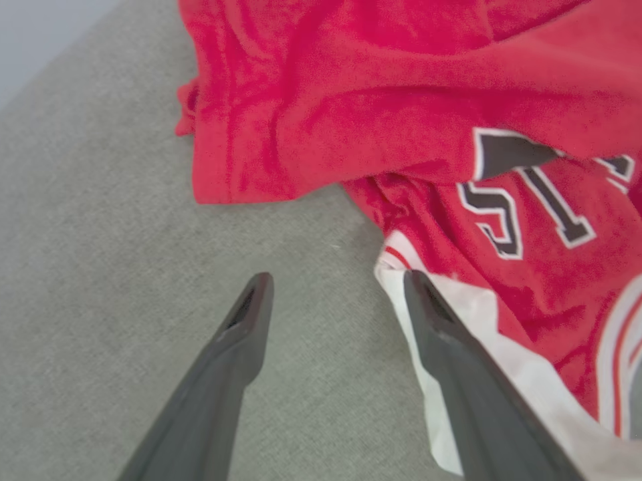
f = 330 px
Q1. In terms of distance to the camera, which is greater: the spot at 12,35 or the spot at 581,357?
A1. The spot at 12,35.

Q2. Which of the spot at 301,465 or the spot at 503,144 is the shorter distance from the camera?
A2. The spot at 503,144.

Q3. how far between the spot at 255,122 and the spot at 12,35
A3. 24.5 cm.

